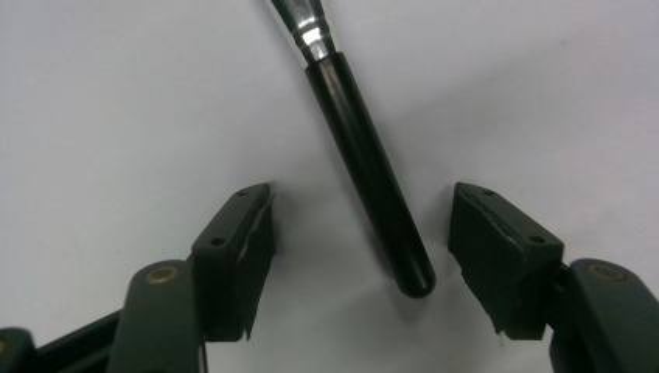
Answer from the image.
checking depth order, the surface at <488, 241> or the surface at <188, 204> nearer the camera?
=> the surface at <488, 241>
closer to camera: the surface at <509, 308> or the surface at <285, 310>?
=> the surface at <509, 308>
The surface at <162, 70> is how far from the camera?
=> 10.0 centimetres
What's the distance from my viewpoint to the surface at <474, 159>?
=> 10.6 centimetres
What's the spatial distance between the surface at <162, 70> and the surface at <439, 280>?
=> 11.0 centimetres
